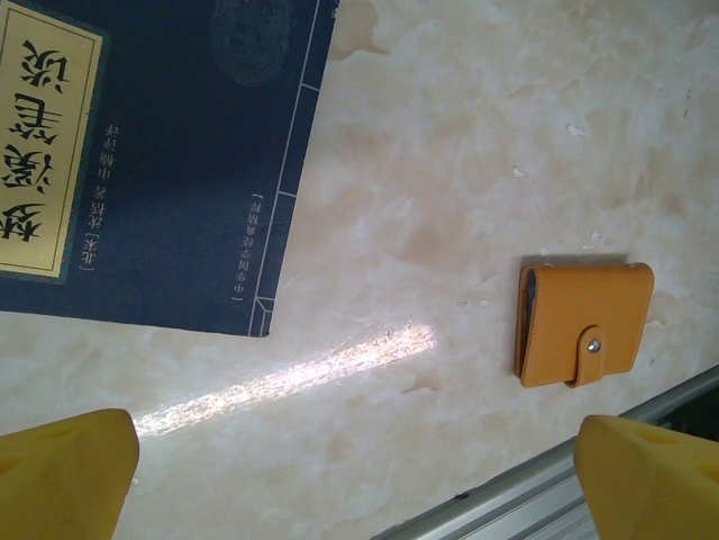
[request] Reading the picture downward from its upper edge, which comes last, the orange wallet or the flat navy book?
[reply] the orange wallet
[request] Seen from the wrist camera, if a straight sideways move brings the gripper against the orange wallet, which side of the orange wallet, left or right, stays untouched?
[reply] right
[request] If a detector's box slid from the flat navy book onto the orange wallet by mistake, did it slide left or right?
[reply] right
